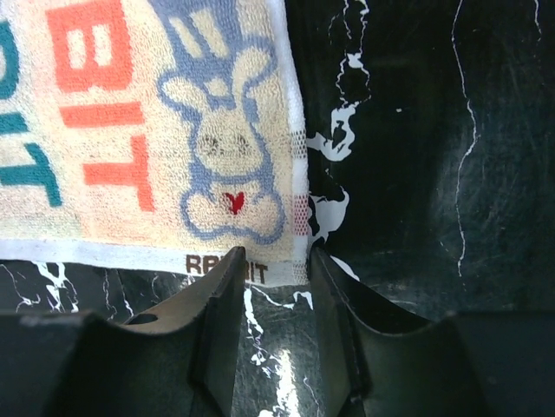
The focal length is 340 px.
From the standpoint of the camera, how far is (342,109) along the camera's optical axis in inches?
5.08

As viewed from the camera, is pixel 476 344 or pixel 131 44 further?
pixel 131 44

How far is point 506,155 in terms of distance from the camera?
11.9 centimetres

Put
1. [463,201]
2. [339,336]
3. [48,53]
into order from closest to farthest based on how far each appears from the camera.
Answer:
[339,336]
[463,201]
[48,53]

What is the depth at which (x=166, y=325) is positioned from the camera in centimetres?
6.9

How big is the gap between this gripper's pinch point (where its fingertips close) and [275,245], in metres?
0.005

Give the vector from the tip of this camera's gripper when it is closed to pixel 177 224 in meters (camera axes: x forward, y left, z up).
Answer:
(0.011, 0.047, 0.014)

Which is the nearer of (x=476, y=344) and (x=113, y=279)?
(x=476, y=344)

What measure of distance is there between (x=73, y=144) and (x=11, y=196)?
58 mm

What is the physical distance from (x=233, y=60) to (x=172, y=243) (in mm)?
89

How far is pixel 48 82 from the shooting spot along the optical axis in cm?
15.3

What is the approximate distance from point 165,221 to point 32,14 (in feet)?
0.35

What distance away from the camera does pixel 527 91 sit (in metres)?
0.11

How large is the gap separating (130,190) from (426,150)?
131 mm

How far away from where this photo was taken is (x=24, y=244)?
0.19 m

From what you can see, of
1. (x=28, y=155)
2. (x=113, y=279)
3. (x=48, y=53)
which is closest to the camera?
(x=48, y=53)

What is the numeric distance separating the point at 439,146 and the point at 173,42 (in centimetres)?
11.0

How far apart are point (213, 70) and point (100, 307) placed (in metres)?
0.15

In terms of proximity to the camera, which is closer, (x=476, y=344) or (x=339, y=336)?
(x=476, y=344)

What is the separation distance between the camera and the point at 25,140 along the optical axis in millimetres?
167

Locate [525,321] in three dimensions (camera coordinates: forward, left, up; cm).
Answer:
(3.4, -2.4, -1.1)

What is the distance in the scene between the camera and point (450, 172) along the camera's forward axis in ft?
0.41

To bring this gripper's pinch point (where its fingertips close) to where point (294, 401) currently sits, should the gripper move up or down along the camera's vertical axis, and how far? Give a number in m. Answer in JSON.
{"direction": "down", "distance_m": 0.083}

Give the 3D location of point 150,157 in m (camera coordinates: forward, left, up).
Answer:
(0.153, 0.059, 0.025)

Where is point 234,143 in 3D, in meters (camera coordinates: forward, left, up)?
(0.140, 0.019, 0.028)

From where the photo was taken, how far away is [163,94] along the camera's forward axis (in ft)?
0.47

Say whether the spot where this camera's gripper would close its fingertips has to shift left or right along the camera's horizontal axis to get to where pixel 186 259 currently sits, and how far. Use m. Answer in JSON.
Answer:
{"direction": "left", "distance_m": 0.044}
